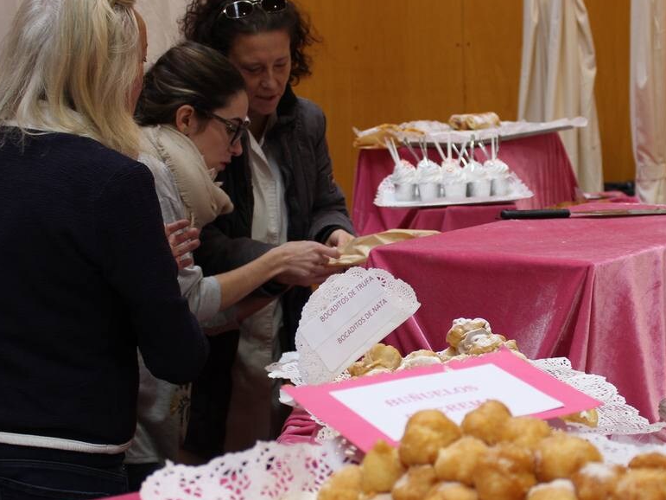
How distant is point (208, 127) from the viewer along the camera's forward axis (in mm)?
2000

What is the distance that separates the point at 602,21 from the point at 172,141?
5.05m

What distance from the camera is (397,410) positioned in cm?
91

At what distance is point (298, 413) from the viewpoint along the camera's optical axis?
4.52 ft

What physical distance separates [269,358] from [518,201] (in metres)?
1.06

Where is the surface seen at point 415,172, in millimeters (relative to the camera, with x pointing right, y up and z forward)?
(246, 228, 2920)

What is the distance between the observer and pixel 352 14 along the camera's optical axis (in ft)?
21.4

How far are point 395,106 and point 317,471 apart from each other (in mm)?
5830

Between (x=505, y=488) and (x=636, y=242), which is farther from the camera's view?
(x=636, y=242)

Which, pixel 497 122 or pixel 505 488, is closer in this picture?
pixel 505 488

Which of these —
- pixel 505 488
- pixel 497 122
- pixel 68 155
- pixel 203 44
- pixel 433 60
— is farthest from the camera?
pixel 433 60

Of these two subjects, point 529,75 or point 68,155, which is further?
point 529,75

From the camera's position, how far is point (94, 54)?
1.46 metres

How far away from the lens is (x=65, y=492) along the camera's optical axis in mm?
1467

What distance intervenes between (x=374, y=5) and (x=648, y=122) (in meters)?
2.95

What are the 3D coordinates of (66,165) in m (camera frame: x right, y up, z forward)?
(-0.36, 0.11, 1.37)

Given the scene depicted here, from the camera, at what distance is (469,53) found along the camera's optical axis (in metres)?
6.46

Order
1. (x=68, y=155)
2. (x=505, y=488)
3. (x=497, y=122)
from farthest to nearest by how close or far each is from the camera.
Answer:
(x=497, y=122) > (x=68, y=155) > (x=505, y=488)

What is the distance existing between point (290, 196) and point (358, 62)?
4211 millimetres

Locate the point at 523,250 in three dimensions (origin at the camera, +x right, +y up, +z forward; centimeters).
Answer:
(30, 0, 155)

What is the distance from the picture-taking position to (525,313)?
1489mm

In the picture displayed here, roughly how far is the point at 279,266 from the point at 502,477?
1312 mm

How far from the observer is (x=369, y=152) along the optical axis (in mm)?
3784
